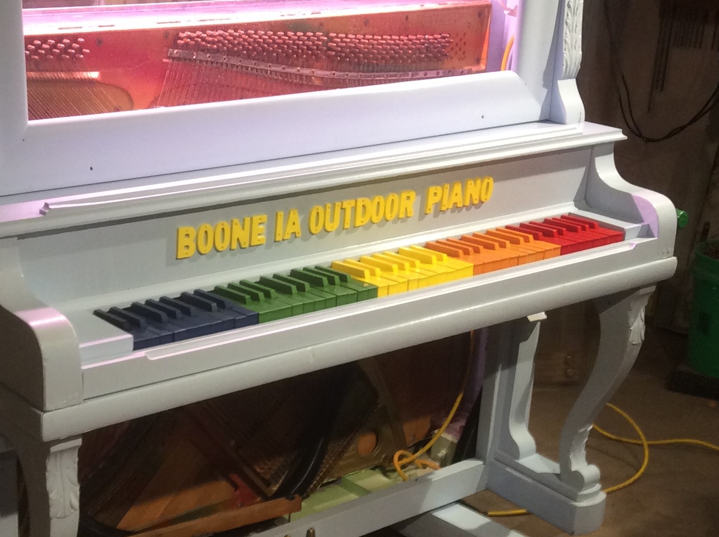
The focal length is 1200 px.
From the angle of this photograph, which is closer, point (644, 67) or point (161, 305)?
point (161, 305)

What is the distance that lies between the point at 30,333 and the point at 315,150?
77cm

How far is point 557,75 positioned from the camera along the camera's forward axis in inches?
103

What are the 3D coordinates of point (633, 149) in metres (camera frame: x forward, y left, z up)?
(4.53, -1.00, 0.43)

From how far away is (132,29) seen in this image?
1.98 metres

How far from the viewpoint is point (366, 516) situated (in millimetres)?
2727

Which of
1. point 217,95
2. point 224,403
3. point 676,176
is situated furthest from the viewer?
point 676,176

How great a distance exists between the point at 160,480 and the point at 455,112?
959 millimetres

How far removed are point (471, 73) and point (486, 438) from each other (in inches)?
37.5

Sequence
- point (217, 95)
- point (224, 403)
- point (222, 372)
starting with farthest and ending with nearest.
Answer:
point (224, 403)
point (217, 95)
point (222, 372)

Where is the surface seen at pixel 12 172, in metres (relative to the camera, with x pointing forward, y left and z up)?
(1.81, 0.53, 0.15)

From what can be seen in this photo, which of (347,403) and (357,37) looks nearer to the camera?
(357,37)

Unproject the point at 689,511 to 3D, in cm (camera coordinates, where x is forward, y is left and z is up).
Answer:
(323, -87, -64)

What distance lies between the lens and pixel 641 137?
450cm

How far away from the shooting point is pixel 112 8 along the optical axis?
1996 millimetres

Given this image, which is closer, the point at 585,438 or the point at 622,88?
the point at 585,438

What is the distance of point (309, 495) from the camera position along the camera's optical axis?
2754 millimetres

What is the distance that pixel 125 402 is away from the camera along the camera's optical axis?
5.54 feet

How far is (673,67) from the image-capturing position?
4392mm

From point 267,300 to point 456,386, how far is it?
116 cm

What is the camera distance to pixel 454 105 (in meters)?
2.43

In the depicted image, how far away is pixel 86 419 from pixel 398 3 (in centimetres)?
113

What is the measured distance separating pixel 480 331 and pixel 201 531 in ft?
2.94
